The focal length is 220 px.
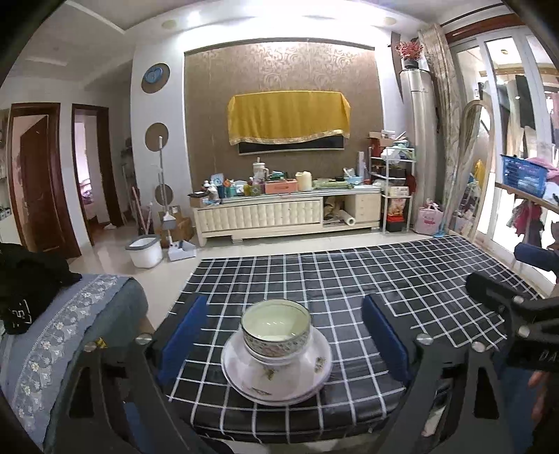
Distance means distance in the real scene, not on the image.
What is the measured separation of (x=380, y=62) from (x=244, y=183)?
2072 mm

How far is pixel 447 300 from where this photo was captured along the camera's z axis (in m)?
0.421

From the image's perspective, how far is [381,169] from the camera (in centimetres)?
184.4

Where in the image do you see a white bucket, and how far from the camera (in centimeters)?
(145,250), 144.6 centimeters

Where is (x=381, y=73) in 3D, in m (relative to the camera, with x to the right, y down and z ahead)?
(1.093, -1.787, 1.671)

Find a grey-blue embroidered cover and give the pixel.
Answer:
(70, 335)

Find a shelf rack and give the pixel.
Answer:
[398,197]

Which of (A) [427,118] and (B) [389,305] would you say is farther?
(A) [427,118]

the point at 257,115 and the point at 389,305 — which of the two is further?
the point at 257,115

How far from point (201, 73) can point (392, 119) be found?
6.828 ft

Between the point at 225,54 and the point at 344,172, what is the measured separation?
178.1cm

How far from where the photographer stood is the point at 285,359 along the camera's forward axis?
0.265 metres

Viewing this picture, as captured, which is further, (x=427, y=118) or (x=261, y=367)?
(x=427, y=118)

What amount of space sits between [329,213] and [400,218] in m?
0.724

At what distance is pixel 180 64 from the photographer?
150.3 centimetres

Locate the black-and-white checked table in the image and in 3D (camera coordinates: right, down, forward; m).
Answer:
[402, 279], at (0.345, 0.131, 0.540)

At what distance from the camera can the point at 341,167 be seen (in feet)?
6.736

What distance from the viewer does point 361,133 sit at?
193.5cm

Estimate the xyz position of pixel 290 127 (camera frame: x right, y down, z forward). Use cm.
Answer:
(7.2, -101.2, 183.8)

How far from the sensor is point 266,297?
0.531m

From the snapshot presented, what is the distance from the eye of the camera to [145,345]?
6.6cm

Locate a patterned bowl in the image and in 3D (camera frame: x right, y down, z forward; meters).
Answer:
[276, 327], at (-0.009, 0.132, 0.285)

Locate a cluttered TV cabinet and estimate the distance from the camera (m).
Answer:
(290, 210), 1.845 m
